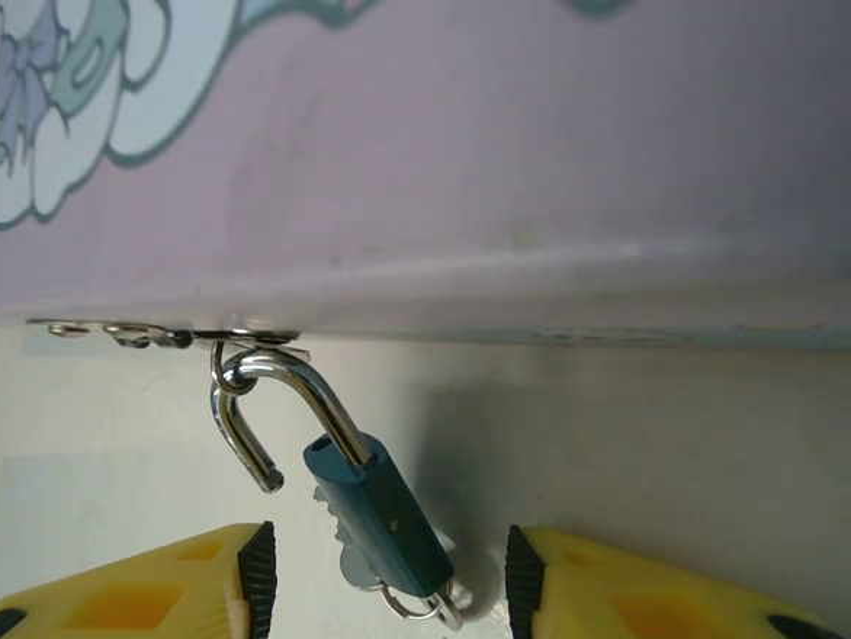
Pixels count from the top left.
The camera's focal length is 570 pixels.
For alignment with the silvery shackle at (x=340, y=426), what lateral step should the arm take in m?
Left 0.008 m.
From the camera, how far is the silvery shackle at (x=340, y=426)?
a. 0.087 m
b. 0.042 m
a
